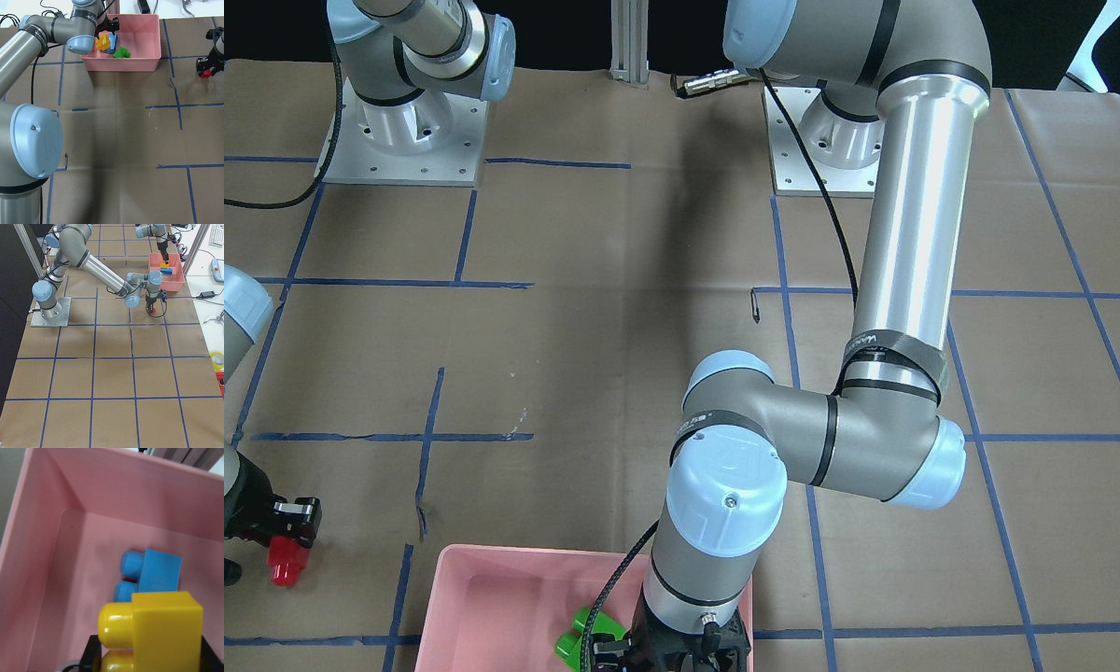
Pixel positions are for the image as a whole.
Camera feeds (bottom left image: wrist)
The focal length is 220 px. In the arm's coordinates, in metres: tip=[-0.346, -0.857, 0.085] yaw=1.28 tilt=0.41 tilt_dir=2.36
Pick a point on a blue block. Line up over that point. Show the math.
Blue block: at (157, 572)
Spot straight below the gripper: (148, 643)
Error right in the image: about 0.023 m
Error up in the image: about 0.062 m
Image right, in the arm's axes = (cos(yaw), sin(yaw)) = (cos(1.28), sin(1.28)) = (0.287, 0.958)
Image up, in the arm's axes = (-sin(yaw), cos(yaw)) = (-0.958, 0.287)
Move = error right * image right + error up * image up = 0.023 * (0.287, 0.958) + 0.062 * (-0.958, 0.287) = (-0.053, 0.040) m
Goal = tip + move = (-0.346, -0.857) + (-0.053, 0.040) = (-0.399, -0.817) m
Length of the move = sqrt((-0.053)^2 + 0.040^2) = 0.066 m
Lined up before the move (within 0.02 m)? 0.066 >= 0.02, so no
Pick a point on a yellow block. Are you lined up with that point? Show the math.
Yellow block: at (151, 632)
Spot straight below the gripper: (148, 643)
Error right in the image: about -0.008 m
Error up in the image: about 0.010 m
Image right, in the arm's axes = (cos(yaw), sin(yaw)) = (cos(1.28), sin(1.28)) = (0.287, 0.958)
Image up, in the arm's axes = (-sin(yaw), cos(yaw)) = (-0.958, 0.287)
Move = error right * image right + error up * image up = -0.008 * (0.287, 0.958) + 0.010 * (-0.958, 0.287) = (-0.012, -0.005) m
Goal = tip + move = (-0.346, -0.857) + (-0.012, -0.005) = (-0.358, -0.862) m
Length of the move = sqrt((-0.012)^2 + (-0.005)^2) = 0.013 m
Lined up (within 0.02 m)? 0.013 < 0.02, so yes
